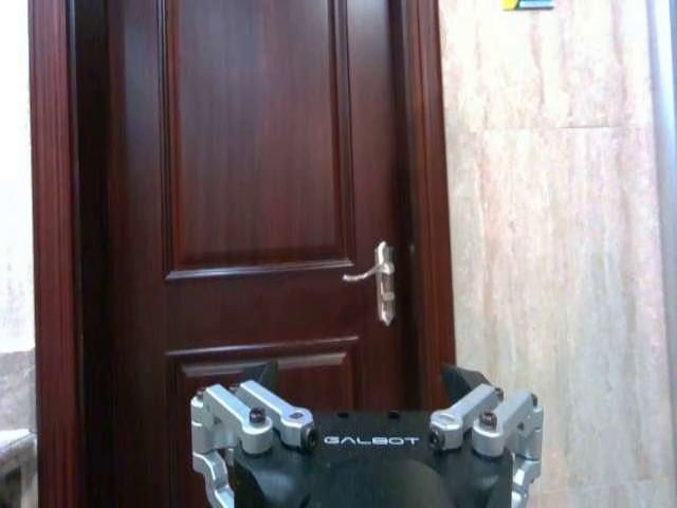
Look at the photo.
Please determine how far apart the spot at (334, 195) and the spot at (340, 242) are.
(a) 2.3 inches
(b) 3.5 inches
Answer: b
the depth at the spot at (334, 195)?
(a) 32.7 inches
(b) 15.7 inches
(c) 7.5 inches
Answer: a
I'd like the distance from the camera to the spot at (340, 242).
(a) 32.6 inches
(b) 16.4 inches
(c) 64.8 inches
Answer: a
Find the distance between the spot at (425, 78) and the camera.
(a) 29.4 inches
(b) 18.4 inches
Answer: a
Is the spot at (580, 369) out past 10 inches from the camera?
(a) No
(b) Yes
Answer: b
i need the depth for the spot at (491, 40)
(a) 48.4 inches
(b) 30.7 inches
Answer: b
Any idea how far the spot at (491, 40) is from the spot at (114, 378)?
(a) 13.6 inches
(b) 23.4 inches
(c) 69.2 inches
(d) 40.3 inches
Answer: d
